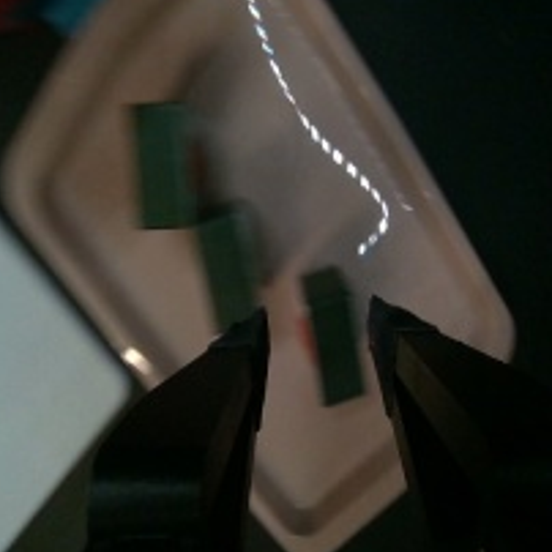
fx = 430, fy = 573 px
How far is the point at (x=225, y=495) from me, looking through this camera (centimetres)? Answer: 10.8 cm.
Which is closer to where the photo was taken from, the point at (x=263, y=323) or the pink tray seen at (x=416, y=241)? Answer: The point at (x=263, y=323).
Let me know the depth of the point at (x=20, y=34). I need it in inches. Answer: 7.5 in.
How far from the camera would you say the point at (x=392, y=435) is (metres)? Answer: 0.226 m.
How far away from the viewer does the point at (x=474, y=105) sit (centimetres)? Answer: 19.8 cm.
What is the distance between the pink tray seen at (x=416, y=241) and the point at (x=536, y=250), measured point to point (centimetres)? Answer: 6.4 cm.
